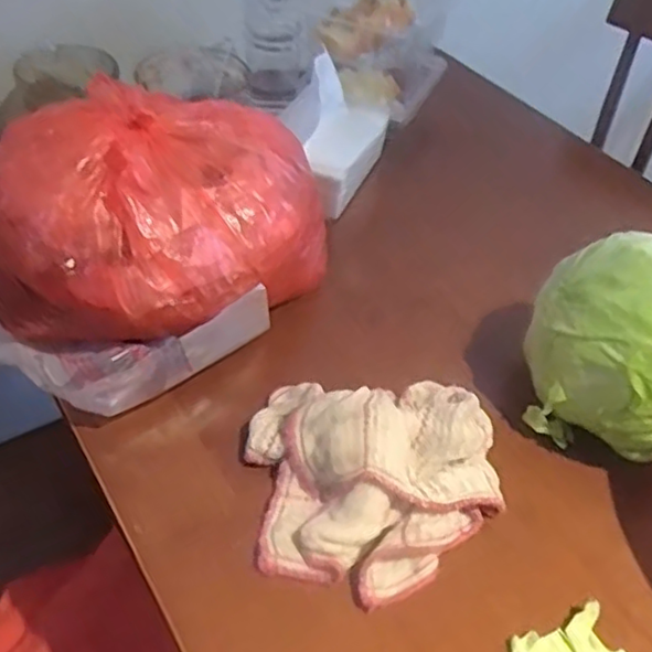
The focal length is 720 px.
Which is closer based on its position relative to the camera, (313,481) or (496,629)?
(496,629)

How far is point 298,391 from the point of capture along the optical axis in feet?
1.562

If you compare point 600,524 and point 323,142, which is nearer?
point 600,524

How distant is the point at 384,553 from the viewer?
407mm

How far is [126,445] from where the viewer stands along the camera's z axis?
1.574 feet

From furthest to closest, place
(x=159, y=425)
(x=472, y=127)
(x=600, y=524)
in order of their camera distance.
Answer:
(x=472, y=127) → (x=159, y=425) → (x=600, y=524)

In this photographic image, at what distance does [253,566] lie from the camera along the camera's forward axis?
406 millimetres

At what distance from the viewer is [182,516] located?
419 millimetres

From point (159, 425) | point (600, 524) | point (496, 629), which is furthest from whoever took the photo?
point (159, 425)

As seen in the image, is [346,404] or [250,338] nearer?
[346,404]

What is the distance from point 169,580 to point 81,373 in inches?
6.05

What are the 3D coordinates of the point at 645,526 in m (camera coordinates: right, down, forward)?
(0.222, 0.139, 0.504)

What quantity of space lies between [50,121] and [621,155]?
2.256ft

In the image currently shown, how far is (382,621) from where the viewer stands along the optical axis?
391 millimetres

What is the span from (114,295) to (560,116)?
3.498 feet

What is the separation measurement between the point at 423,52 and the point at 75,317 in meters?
0.467

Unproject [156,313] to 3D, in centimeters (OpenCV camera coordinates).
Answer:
(-10.5, -0.8, 44.8)

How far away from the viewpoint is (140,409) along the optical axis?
1.558ft

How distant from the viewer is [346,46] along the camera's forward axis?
66.5 cm

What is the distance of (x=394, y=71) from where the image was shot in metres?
0.670

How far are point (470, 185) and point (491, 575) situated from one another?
461 millimetres

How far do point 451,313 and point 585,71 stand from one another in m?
0.853

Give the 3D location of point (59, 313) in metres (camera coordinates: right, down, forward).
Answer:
(-0.171, -0.008, 0.465)
